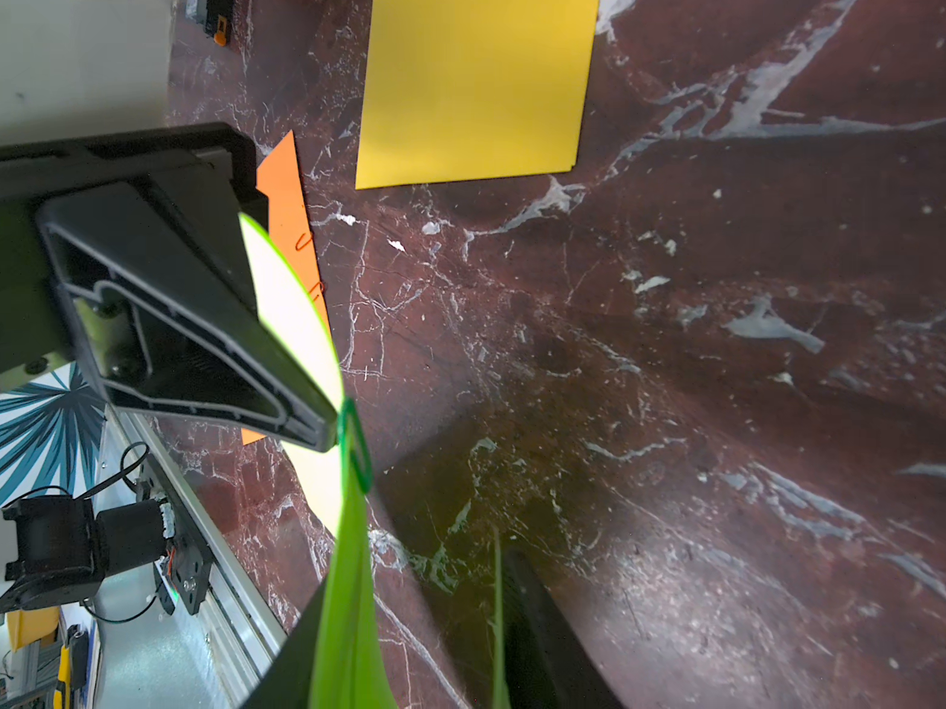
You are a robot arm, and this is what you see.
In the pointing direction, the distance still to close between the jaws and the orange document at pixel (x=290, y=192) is 274 mm.
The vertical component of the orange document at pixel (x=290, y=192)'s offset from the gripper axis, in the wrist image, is 42 mm up.
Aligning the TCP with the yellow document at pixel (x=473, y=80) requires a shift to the right.
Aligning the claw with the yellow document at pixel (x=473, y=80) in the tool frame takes 23 mm right and 107 mm up.
